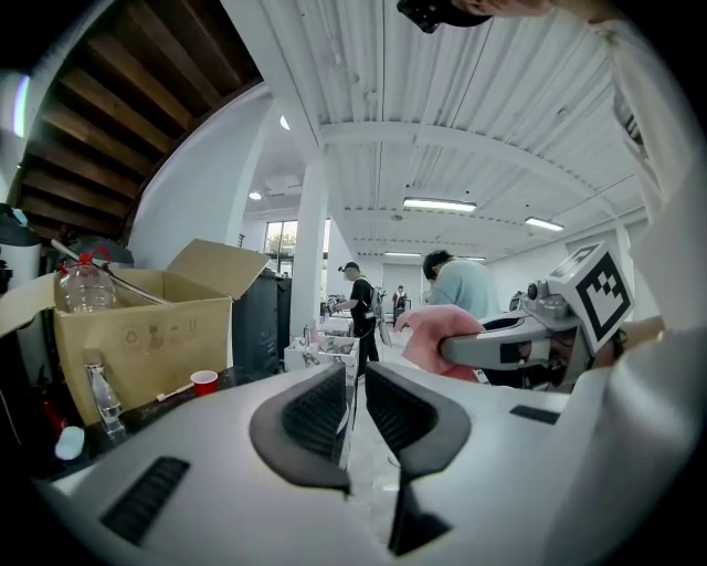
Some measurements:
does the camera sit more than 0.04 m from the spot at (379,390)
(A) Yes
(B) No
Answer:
A
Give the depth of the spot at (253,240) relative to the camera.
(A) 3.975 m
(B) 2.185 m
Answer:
A
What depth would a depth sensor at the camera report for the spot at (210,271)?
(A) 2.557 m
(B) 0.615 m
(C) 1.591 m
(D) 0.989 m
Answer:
B
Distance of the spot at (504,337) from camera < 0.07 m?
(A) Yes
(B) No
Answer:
B
